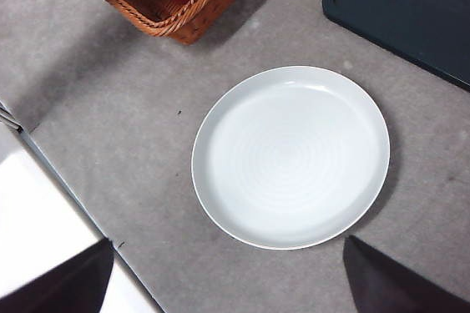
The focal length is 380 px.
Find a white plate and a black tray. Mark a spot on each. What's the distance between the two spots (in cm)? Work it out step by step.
White plate: at (290, 165), depth: about 36.1 cm
Black tray: at (423, 8), depth: about 37.6 cm
Difference in the image plane: about 20.6 cm
Depth difference = 37.6 - 36.1 = 1.5 cm
Straight-line distance = sqrt(difference in the image plane^2 + depth difference^2) = sqrt(20.6^2 + 1.5^2) = 20.7 cm
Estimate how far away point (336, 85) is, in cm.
36.7
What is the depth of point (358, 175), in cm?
33.6
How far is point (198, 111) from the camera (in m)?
0.425
